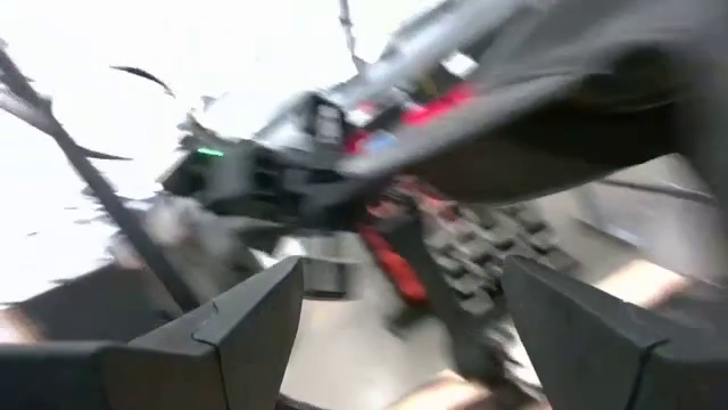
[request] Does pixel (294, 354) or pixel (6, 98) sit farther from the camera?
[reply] pixel (294, 354)
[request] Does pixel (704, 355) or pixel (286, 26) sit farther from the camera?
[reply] pixel (286, 26)
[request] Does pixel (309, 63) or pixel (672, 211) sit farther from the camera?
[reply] pixel (309, 63)
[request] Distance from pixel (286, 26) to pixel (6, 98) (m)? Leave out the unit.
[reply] 3.18
